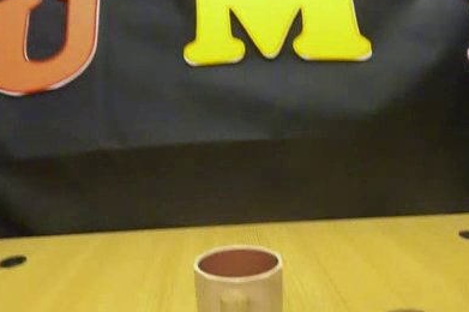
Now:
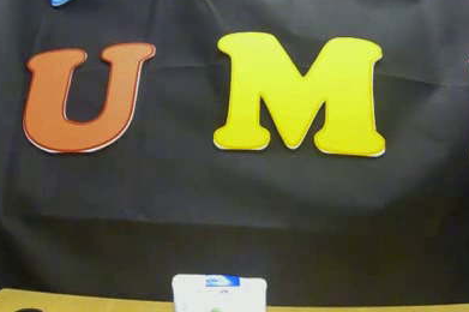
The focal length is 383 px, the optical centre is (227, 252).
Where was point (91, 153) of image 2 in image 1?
[58, 88]
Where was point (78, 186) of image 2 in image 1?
[48, 125]
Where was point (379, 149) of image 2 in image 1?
[365, 52]
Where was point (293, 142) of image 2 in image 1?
[270, 51]
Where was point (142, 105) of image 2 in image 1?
[104, 33]
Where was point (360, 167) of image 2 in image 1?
[347, 72]
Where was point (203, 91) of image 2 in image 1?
[167, 12]
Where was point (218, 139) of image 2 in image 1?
[189, 56]
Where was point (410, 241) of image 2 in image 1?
[410, 150]
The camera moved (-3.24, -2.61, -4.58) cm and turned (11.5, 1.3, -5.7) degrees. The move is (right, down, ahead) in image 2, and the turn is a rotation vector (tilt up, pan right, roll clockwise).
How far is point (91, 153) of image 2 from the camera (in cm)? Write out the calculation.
Match in image 1: (58, 88)
Lens distortion: too large to triangulate
Estimated depth ≈ 71.6 cm
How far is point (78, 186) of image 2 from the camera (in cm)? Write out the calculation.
Match in image 1: (48, 125)
Lens distortion: too large to triangulate
Estimated depth ≈ 71.8 cm
